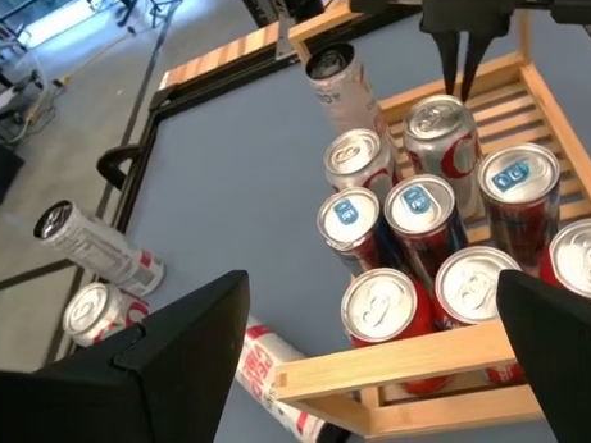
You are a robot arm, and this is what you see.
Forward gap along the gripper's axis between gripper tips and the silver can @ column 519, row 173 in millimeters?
183 millimetres along the approach axis.

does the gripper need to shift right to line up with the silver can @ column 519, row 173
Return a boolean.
True

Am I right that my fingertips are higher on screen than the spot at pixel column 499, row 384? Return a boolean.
True.

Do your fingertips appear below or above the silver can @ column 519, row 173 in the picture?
The fingertips appear below the silver can @ column 519, row 173 in the picture.

